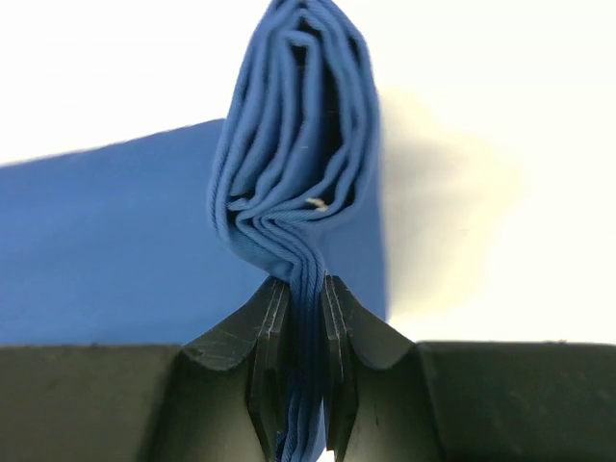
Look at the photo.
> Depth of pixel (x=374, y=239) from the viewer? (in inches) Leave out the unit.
10.1
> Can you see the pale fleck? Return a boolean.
true
